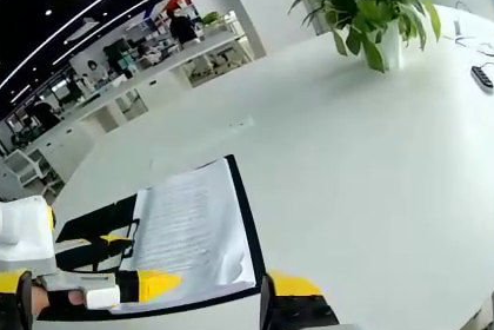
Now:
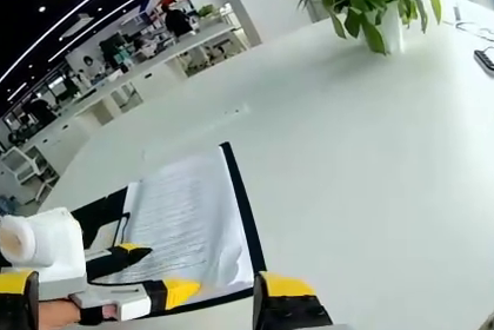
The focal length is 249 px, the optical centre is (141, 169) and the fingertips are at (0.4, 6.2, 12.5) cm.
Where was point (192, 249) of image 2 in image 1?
[198, 252]
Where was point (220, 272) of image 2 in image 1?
[223, 273]
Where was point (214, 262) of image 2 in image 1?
[218, 264]
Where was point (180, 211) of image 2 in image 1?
[187, 218]
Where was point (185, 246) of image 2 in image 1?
[192, 250]
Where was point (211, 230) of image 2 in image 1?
[216, 235]
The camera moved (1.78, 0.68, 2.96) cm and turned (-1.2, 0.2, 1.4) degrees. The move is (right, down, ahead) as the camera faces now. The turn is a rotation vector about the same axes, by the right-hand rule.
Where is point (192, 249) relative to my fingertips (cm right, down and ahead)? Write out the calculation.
Same point in image 1: (198, 252)
Lens distortion: small
With the camera's turn undone = (198, 252) rotated by (1.2, -0.2, -1.4) degrees = (199, 245)
Shift in x = 199 - 192 = 7 px, too small to triangulate
Estimated depth ≈ 30.0 cm
Right of the camera ≈ 6.5 cm
Down from the camera ≈ 10.1 cm
From the fingertips = (right, down, depth) - fingertips = (6.5, 10.1, 30.0) - (0.4, 6.2, 12.5) = (6.1, 3.9, 17.5) cm
Would closing now pinch that exact spot? no
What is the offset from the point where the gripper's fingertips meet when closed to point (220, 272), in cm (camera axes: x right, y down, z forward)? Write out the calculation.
Same point in image 1: (223, 273)
Lens distortion: too large to triangulate
Estimated depth ≈ 24.4 cm
Right of the camera ≈ 8.6 cm
Down from the camera ≈ 11.2 cm
From the fingertips = (right, down, depth) - fingertips = (8.6, 11.2, 24.4) - (0.4, 6.2, 12.5) = (8.2, 5.0, 11.9) cm
Would closing now pinch that exact spot? no
